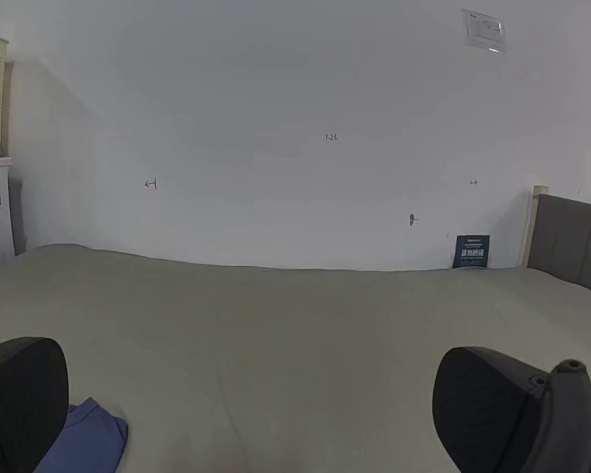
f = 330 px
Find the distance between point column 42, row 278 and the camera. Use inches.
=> Depth: 30.6 in.
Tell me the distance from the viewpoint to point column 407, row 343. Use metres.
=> I'd estimate 0.697 m.
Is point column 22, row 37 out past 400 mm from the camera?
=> yes
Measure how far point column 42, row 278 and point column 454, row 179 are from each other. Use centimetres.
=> Approximately 147.4 cm.
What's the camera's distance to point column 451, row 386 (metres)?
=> I'd estimate 0.080 m.
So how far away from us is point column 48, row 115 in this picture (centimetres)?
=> 98.0 cm, roughly.
